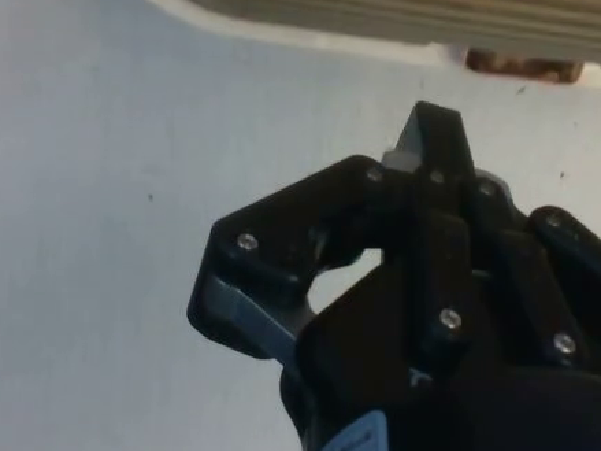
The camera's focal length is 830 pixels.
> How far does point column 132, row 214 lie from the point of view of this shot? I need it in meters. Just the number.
0.505
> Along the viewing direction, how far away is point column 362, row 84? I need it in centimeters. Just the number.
46.5
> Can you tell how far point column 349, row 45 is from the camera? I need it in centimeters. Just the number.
45.6
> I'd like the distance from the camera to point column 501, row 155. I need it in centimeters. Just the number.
48.2
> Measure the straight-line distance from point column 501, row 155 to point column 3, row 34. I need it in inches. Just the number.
11.1
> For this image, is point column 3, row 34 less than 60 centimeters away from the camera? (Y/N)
Y
